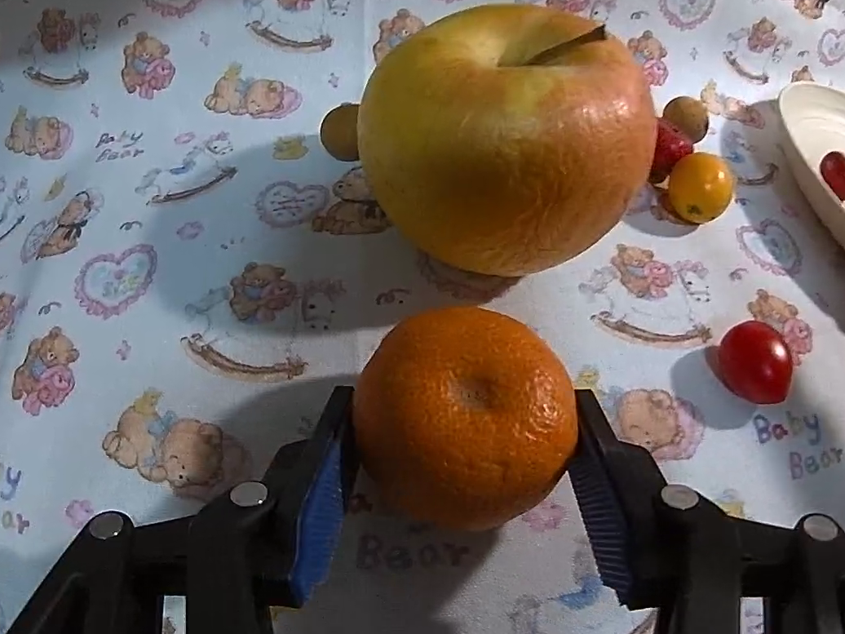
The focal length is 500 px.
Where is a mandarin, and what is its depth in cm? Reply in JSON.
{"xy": [462, 404], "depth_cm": 9.1}
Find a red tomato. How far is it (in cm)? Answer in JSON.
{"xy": [753, 349], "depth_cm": 13.2}
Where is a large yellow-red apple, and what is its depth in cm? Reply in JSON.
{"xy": [508, 128], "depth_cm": 11.0}
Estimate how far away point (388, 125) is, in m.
0.122
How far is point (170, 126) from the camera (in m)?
0.207
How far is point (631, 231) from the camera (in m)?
0.183
